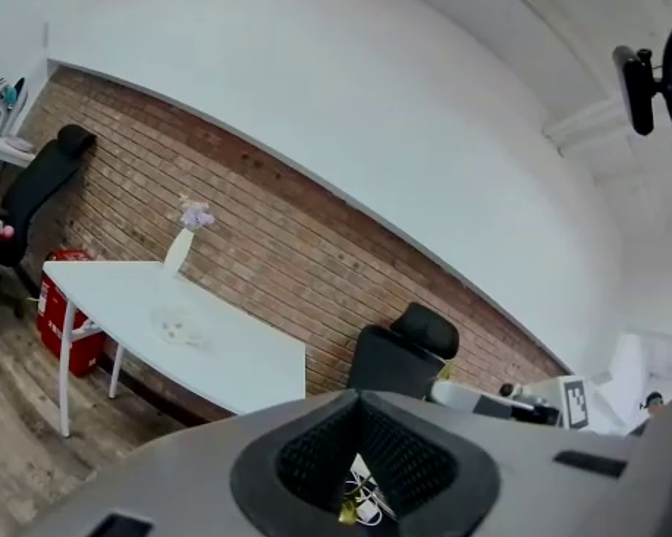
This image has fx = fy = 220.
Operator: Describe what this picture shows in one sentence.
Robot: A tilted wide-angle view of an office-like room with a brick and white wall, black chairs, a white table holding a vase of flowers, and a dark gripper in the foreground.
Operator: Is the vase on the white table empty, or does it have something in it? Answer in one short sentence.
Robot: The vase has pale purple flowers in it.
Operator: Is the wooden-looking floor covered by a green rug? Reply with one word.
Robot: No
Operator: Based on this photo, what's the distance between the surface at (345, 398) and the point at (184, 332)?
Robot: 57.1 cm
